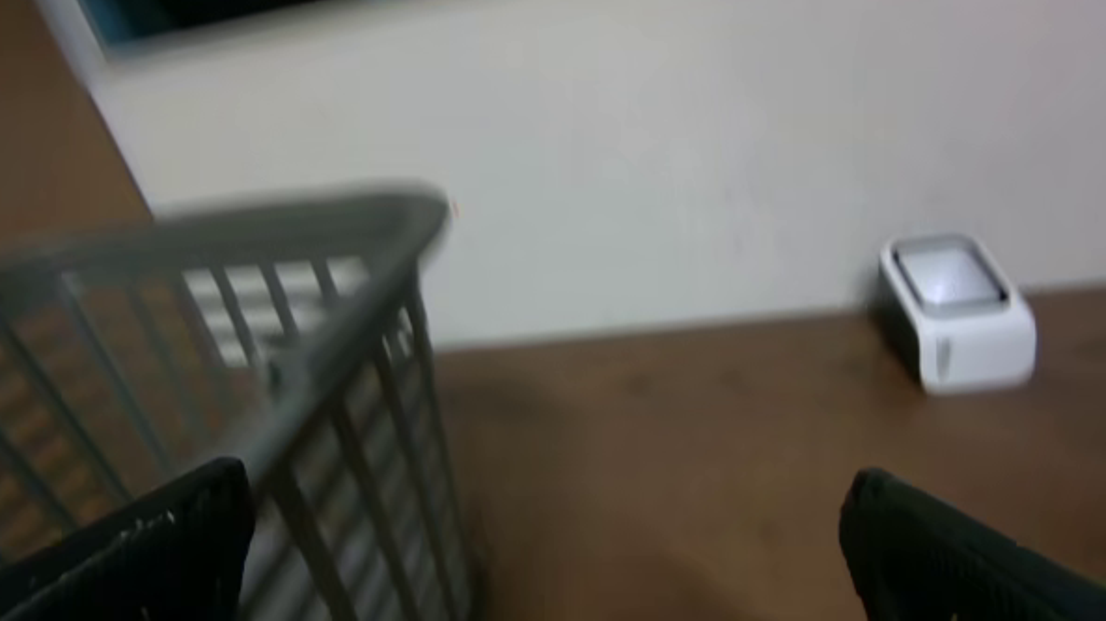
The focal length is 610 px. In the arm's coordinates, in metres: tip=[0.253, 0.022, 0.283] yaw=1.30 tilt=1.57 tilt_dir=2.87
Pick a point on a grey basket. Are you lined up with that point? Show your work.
Grey basket: at (168, 344)
Spot straight below the gripper: below the image
Gap right in the image: about -0.264 m
Gap up in the image: about 0.268 m
Image right, in the arm's axes = (cos(yaw), sin(yaw)) = (cos(1.30), sin(1.30)) = (0.267, 0.964)
Image up, in the arm's axes = (-sin(yaw), cos(yaw)) = (-0.964, 0.267)
Move = gap right * image right + gap up * image up = -0.264 * (0.267, 0.964) + 0.268 * (-0.964, 0.267) = (-0.329, -0.183) m
Target = tip + move = (0.253, 0.022) + (-0.329, -0.183) = (-0.076, -0.161) m
Length of the move = sqrt((-0.329)^2 + (-0.183)^2) = 0.376 m
Lined up (within 0.02 m)? 0.376 >= 0.02, so no
